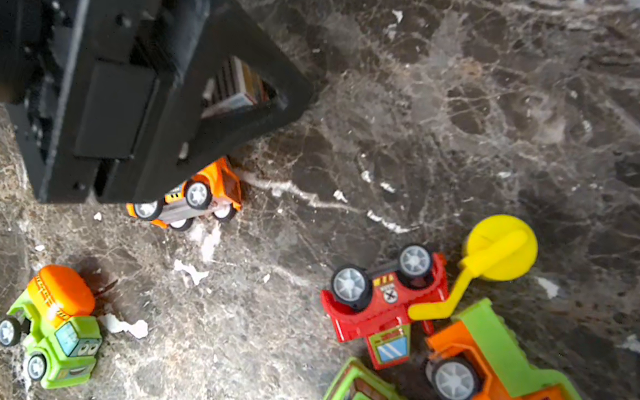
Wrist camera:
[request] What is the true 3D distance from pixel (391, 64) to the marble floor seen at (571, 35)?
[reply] approx. 6.2 centimeters
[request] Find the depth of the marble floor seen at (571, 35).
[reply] approx. 18.2 centimeters
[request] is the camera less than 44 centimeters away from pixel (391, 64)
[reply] yes
